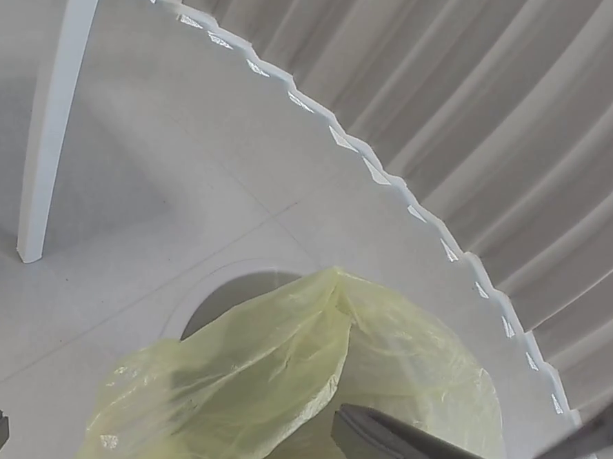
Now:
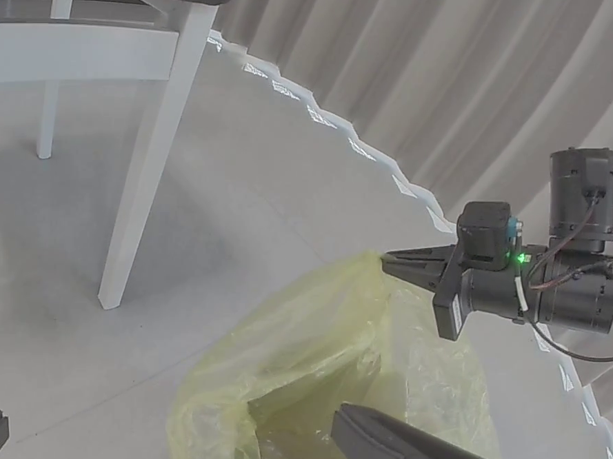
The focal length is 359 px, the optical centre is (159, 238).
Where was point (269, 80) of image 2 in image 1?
[205, 31]
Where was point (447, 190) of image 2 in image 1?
[385, 142]
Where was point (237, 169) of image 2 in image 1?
[170, 114]
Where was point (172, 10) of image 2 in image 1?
out of view
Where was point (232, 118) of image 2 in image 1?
[166, 64]
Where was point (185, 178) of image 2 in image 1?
[114, 122]
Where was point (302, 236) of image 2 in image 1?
[240, 181]
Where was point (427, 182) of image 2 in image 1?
[365, 133]
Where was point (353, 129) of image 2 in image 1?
[292, 80]
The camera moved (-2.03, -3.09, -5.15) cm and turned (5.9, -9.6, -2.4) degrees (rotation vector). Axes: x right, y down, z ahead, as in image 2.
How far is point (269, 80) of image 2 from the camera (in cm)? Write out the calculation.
Same point in image 1: (205, 31)
Lens distortion: too large to triangulate
Depth ≈ 148.5 cm
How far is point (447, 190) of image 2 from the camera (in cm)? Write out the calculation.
Same point in image 1: (385, 142)
Lens distortion: too large to triangulate
Depth ≈ 104.9 cm
